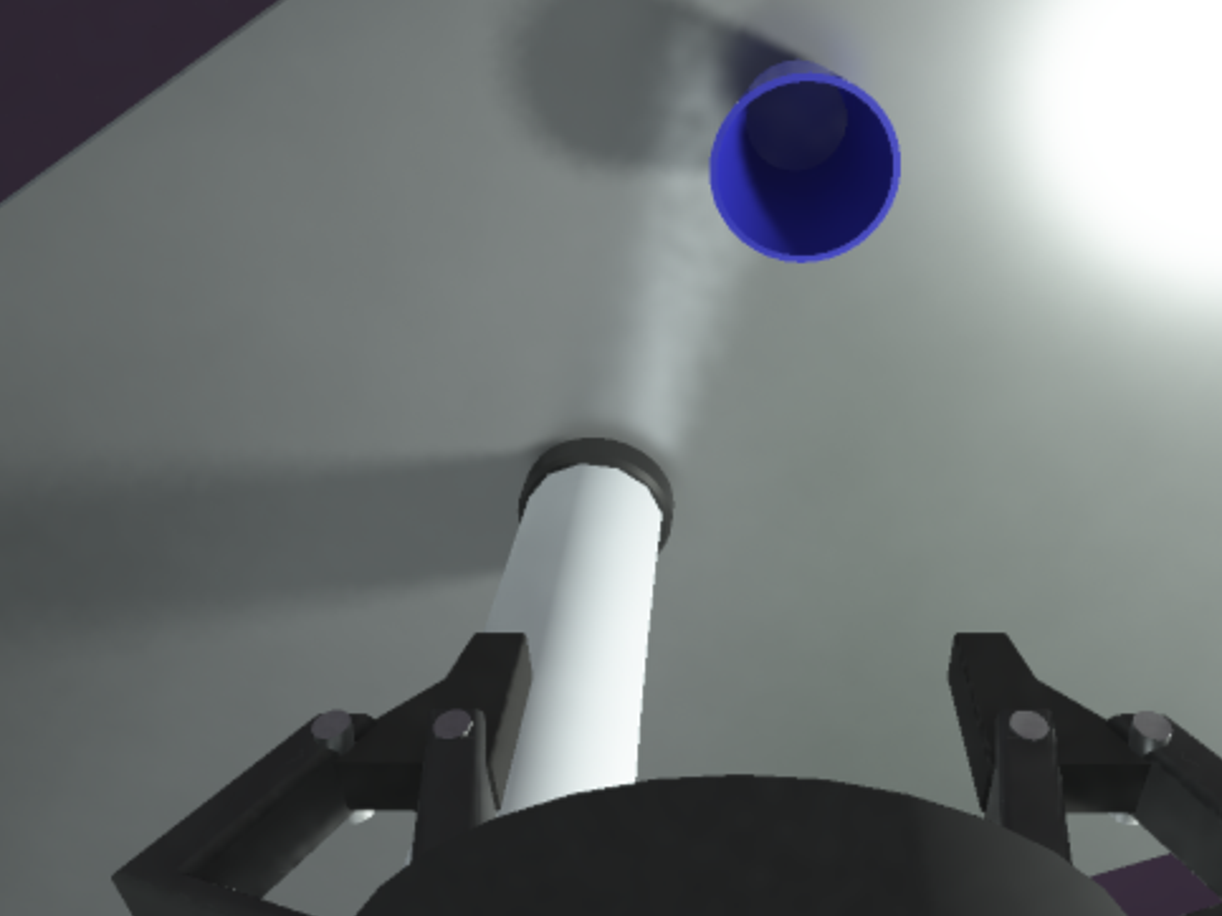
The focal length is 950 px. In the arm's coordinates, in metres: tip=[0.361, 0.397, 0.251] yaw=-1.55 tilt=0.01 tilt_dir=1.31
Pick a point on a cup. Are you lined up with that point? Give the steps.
Cup: pixel (805, 165)
Where the gripper would land: (747, 104)
Gap right in the image: about 0.028 m
Gap up in the image: about -0.032 m
Image right, in the arm's axes = (cos(yaw), sin(yaw)) = (cos(-1.55), sin(-1.55)) = (0.021, -1.000)
Image up, in the arm's axes = (-sin(yaw), cos(yaw)) = (1.000, 0.021)
Move = gap right * image right + gap up * image up = 0.028 * (0.021, -1.000) + (-0.032) * (1.000, 0.021) = (-0.031, -0.029) m
New position = tip + move = (0.361, 0.397) + (-0.031, -0.029) = (0.330, 0.368) m
Length of the move = sqrt((-0.031)^2 + (-0.029)^2) = 0.042 m
Lined up (within 0.02 m)? 0.042 >= 0.02, so no
